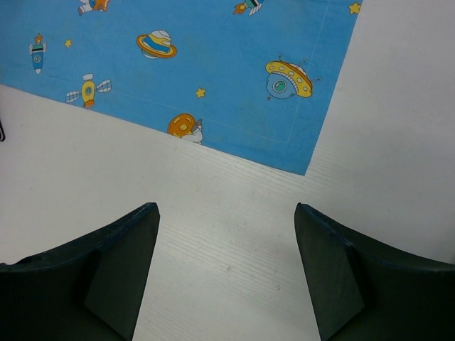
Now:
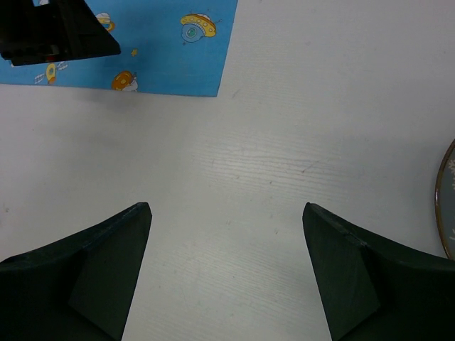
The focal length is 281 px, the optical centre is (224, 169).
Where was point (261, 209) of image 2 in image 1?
[266, 261]
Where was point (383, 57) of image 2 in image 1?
[420, 122]
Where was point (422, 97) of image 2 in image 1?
[454, 175]
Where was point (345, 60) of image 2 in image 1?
[378, 116]
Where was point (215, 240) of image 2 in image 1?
[213, 284]
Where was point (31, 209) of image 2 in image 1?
[15, 213]
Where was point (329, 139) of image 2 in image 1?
[348, 201]
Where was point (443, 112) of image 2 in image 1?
out of view
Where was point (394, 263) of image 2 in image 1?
on the gripper
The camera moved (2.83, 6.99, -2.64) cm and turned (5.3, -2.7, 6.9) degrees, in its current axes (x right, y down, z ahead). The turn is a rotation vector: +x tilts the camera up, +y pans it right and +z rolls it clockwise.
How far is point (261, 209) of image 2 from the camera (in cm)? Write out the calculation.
Same point in image 1: (266, 261)
Lens distortion: small
Corrected for the turn = (266, 261) rotated by (-5.3, 2.7, -6.9) degrees = (294, 285)
Shift in y = 285 − 209 = 76 px
Pixels from centre = 285 − 169 = 116 px
Depth = (focal length × move down − pixels from centre × move ahead) / shift = (281 × 6.99 − 116 × (-2.64)) / 76 = (1964.19 − (-306.24)) / 76 = 2270.43 / 76 = 29.9 cm
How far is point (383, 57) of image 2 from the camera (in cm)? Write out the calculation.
Same point in image 1: (420, 122)
Lens distortion: small
Corrected for the turn = (420, 122) rotated by (-5.3, 2.7, -6.9) degrees = (431, 123)
Shift in y = 123 − 57 = 66 px
Pixels from centre = 123 − 169 = -46 px
Depth = (focal length × move down − pixels from centre × move ahead) / shift = (281 × 6.99 − (-46) × (-2.64)) / 66 = (1964.19 − 121.44) / 66 = 1842.75 / 66 = 27.9 cm
